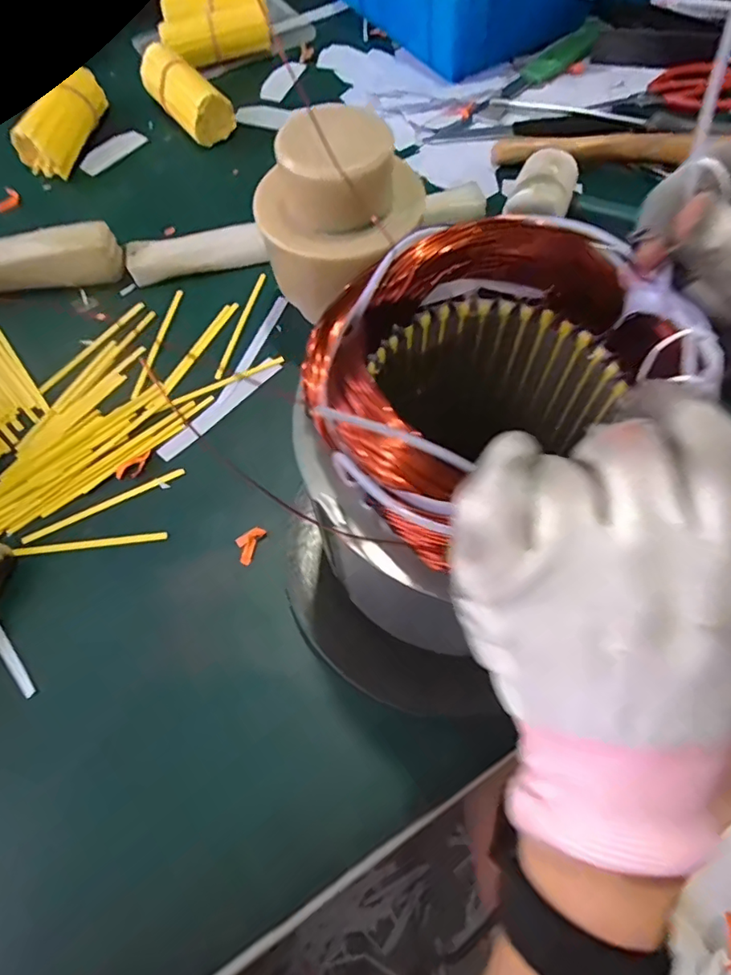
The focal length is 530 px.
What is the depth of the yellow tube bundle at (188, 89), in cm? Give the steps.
Edge pixels: (143, 52), (229, 137)
True span ~ 12.0 cm
Span in the image = sqrt((229 - 143)**2 + (137 - 52)**2) = 121 px
Distance = focal length * true span / span in the image = 530 * 12.0 / 121 = 52.6 cm
